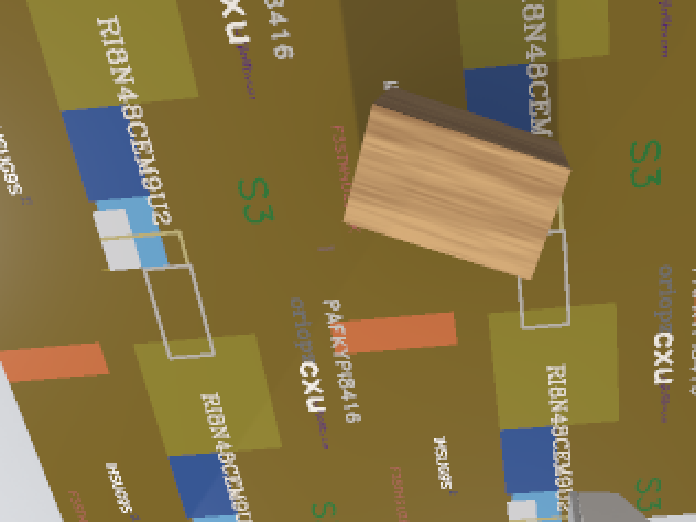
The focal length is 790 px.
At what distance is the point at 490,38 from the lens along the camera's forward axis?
0.17 metres

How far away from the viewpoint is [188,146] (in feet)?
0.63

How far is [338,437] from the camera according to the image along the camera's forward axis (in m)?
0.21

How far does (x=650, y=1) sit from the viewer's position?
16.4cm

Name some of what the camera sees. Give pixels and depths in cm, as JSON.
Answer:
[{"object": "block", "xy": [457, 183], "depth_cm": 15.2}]

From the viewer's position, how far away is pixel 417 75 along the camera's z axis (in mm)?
177

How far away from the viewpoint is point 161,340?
207 mm
